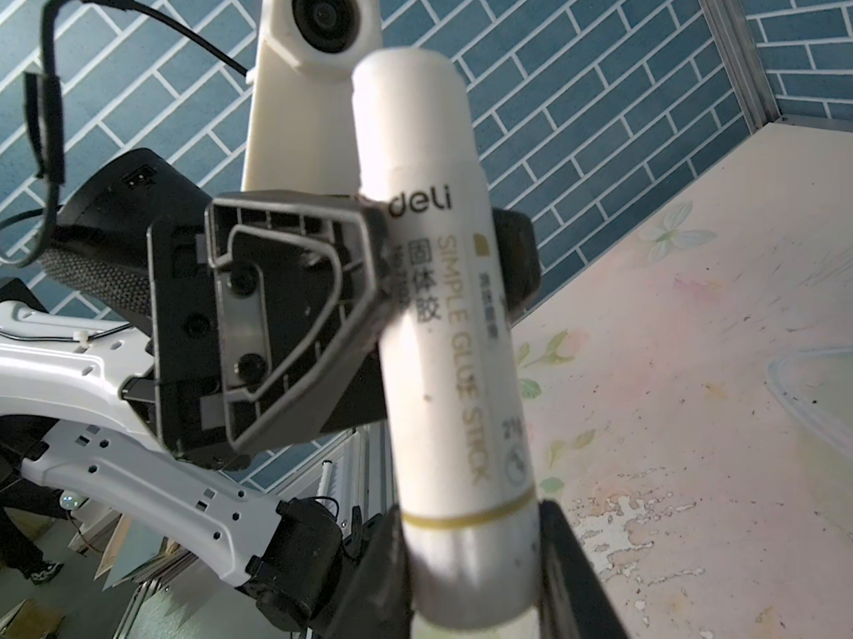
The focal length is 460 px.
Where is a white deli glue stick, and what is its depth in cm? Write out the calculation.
Position in the image: (464, 471)
Edges: (379, 346), (509, 328)
Size in pixels = √((509 - 379)² + (346 - 328)²) = 131 px
Real size ≈ 2.4 cm
Distance from the camera = focal length × real size / size in pixels = 460 × 2.4 / 131 = 8.4 cm
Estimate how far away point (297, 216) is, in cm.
10.6
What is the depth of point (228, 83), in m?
0.58
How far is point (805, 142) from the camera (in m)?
0.60
